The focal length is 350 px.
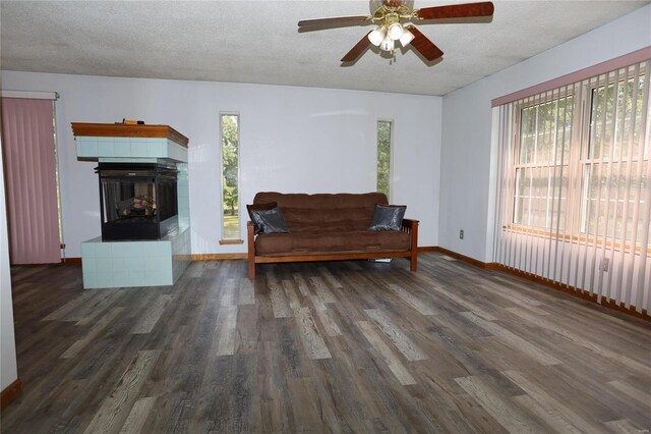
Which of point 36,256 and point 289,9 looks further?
point 36,256

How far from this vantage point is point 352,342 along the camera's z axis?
8.03 feet

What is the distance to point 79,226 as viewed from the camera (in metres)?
4.82

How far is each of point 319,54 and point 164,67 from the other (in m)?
1.99

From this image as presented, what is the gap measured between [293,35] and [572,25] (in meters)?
2.52

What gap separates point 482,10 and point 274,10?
65.1 inches

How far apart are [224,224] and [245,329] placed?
9.25 feet

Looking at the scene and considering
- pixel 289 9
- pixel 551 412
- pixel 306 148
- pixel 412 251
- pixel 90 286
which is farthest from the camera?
pixel 306 148

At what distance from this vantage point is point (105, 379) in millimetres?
1970

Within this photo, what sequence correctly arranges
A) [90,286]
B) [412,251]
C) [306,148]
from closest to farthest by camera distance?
[90,286], [412,251], [306,148]

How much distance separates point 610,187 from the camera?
307cm

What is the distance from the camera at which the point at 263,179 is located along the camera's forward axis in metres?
5.25

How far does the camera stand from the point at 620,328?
2.67 meters

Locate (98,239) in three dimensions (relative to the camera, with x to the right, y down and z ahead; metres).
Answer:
(-2.45, 0.25, 3.77)

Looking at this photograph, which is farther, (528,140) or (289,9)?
(528,140)

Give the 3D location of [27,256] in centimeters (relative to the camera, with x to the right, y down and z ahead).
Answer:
(-396, 52, 466)

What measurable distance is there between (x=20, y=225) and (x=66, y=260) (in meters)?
0.69

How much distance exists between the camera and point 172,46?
3.62m

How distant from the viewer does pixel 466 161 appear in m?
5.12

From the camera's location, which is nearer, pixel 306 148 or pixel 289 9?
pixel 289 9

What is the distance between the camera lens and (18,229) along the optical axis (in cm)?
460

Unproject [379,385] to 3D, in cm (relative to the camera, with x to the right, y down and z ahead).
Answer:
(30, 93, 192)

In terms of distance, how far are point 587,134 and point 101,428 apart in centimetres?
430
